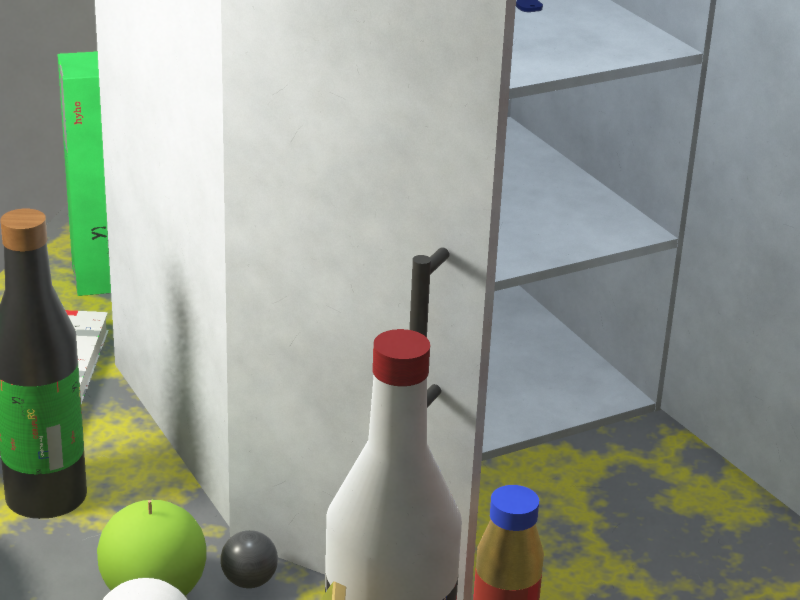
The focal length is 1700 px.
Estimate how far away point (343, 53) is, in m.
0.99
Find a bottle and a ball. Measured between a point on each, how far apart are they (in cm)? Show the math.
Bottle: at (37, 380), depth ≈ 117.9 cm
Ball: at (249, 559), depth ≈ 115.7 cm
Difference across the image ≈ 19.2 cm
Depth difference = 117.9 − 115.7 = 2.2 cm
Straight-line distance = √(difference across the image² + depth difference²) = √(19.2² + 2.2²) = 19.3 cm
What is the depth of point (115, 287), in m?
1.37
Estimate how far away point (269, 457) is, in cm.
116.6
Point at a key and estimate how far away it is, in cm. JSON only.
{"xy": [529, 5], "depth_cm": 129.7}
